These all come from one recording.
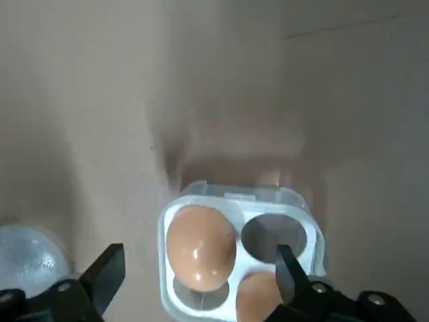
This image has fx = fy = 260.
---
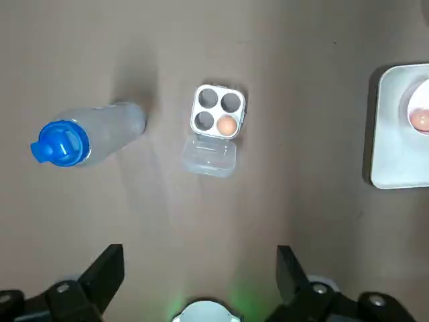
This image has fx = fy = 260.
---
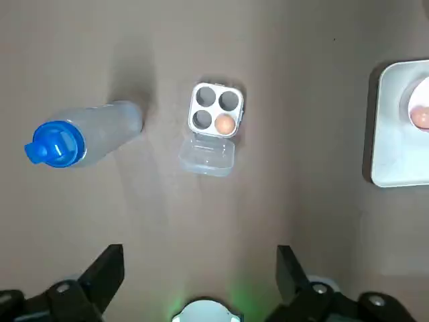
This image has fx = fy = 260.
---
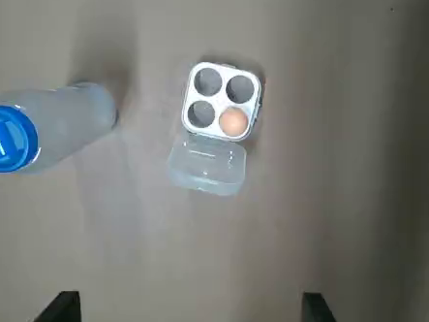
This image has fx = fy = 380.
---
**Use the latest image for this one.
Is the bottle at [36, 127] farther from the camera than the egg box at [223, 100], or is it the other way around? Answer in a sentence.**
My answer is the egg box.

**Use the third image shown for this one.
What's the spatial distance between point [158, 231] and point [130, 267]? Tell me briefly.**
Around 140 millimeters.

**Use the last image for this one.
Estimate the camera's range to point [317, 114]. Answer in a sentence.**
I'd estimate 578 millimeters.

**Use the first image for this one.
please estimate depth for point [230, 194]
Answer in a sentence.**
The depth is 170 millimeters.

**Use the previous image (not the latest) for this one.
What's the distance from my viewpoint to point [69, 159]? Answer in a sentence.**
It's roughly 346 millimeters from the lens.

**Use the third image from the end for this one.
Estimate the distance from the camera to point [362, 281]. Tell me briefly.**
Depth: 680 millimeters.

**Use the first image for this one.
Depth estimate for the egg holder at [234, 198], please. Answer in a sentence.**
I'd say 164 millimeters.

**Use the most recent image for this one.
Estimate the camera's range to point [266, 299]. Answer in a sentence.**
That's 656 millimeters.

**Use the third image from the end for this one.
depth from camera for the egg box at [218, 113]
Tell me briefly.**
Estimated at 543 millimeters.

